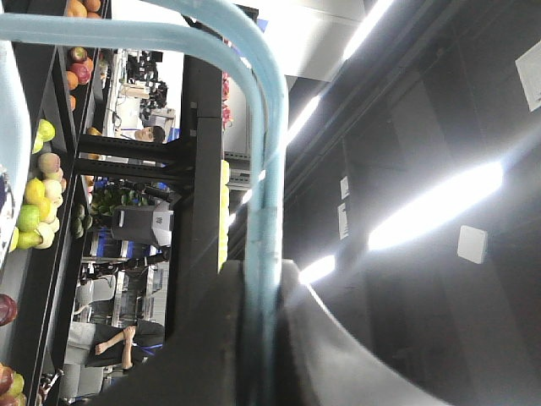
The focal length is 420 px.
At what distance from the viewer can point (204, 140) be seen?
5.467 feet

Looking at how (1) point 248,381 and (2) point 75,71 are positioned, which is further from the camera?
(2) point 75,71

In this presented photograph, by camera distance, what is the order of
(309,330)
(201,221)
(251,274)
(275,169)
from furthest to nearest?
(201,221) → (275,169) → (251,274) → (309,330)

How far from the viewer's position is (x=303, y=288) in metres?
0.099

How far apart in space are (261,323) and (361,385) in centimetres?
3.4

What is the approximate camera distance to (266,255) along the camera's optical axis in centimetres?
10.6

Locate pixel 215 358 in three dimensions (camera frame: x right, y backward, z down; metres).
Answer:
(-0.008, -0.071, 0.029)

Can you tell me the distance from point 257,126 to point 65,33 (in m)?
0.068

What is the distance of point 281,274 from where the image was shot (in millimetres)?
108

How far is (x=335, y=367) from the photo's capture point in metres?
0.069

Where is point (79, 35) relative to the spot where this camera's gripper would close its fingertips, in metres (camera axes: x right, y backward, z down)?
(-0.058, -0.013, -0.078)

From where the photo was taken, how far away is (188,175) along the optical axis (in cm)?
198.5

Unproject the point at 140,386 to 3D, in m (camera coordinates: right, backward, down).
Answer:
(-0.018, -0.061, 0.029)

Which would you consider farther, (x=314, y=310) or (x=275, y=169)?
(x=275, y=169)

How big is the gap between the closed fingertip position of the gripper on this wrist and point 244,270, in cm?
1.4

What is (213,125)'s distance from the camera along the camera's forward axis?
1.701m

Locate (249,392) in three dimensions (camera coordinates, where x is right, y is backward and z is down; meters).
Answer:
(-0.002, -0.086, 0.042)

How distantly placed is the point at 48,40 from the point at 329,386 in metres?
0.150

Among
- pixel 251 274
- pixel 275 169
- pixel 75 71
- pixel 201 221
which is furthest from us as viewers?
pixel 75 71

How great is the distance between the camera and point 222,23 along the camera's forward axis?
5.48 inches

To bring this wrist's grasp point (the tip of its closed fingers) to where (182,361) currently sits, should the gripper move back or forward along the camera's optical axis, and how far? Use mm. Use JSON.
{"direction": "back", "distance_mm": 51}

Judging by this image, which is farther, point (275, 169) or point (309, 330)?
point (275, 169)

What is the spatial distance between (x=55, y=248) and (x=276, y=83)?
1.747 metres

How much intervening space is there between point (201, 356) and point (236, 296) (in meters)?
0.026

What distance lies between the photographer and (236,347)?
0.085 metres

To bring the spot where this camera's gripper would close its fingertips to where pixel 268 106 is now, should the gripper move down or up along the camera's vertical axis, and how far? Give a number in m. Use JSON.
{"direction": "up", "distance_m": 0.053}
